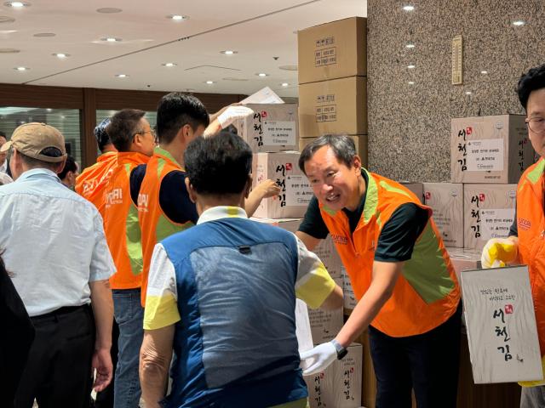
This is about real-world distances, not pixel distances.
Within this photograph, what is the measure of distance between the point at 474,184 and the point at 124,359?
1.76 m

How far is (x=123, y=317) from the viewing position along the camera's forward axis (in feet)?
10.2

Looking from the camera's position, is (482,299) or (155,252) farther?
(482,299)

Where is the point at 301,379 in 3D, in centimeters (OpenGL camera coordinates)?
(7, -41, -164)

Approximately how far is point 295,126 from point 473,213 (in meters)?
1.08

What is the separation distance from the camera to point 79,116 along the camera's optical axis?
47.6 feet

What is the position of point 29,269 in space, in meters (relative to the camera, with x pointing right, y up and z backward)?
(-0.78, -0.21, -2.25)

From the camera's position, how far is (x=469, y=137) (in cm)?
317

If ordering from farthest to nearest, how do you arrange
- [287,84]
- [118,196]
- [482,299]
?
[287,84] → [118,196] → [482,299]

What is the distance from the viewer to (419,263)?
2.38 metres

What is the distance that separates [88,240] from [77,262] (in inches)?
3.5

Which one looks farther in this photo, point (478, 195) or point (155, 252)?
point (478, 195)

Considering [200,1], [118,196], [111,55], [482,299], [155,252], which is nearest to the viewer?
[155,252]

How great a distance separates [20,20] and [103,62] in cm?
326

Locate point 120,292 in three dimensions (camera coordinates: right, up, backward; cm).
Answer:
(-69, -40, -314)

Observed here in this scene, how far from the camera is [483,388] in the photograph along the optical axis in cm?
310

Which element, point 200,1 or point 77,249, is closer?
point 77,249

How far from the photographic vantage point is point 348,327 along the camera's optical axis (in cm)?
209

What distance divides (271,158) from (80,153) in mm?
11715

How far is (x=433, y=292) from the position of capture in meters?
2.38

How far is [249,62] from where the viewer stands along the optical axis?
10906 millimetres

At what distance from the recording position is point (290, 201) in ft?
11.7

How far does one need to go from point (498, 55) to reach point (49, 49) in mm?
7333
